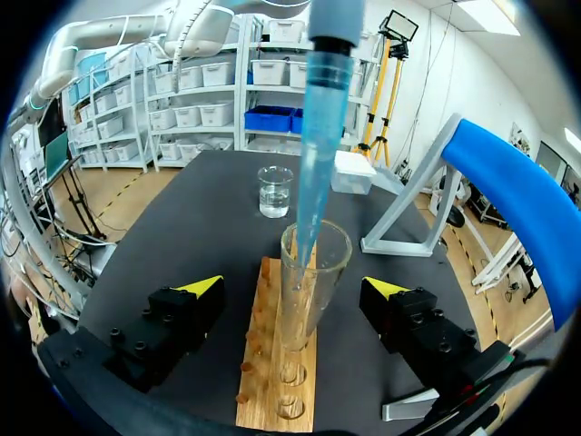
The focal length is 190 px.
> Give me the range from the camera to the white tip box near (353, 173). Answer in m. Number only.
0.438
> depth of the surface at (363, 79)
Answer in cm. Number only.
157.9
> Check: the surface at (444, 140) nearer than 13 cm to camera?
No
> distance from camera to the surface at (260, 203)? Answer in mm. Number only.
376
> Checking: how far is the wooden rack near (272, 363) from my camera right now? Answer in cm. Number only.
15.7
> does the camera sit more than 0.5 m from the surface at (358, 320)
No
